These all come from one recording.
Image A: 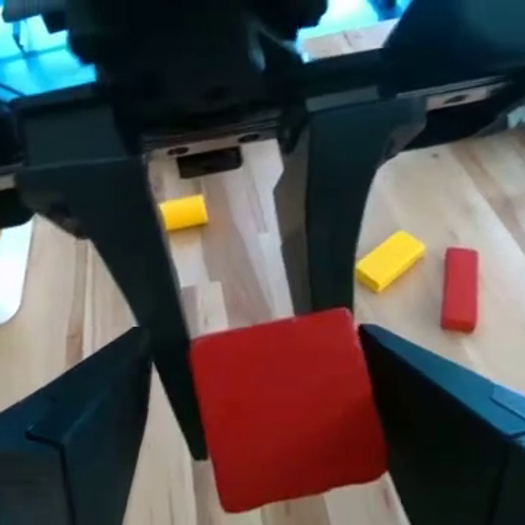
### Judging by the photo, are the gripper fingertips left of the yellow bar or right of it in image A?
left

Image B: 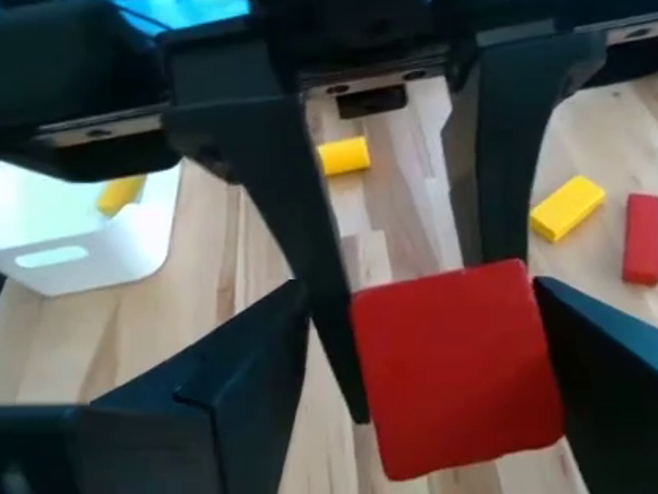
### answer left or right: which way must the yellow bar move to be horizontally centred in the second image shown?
left

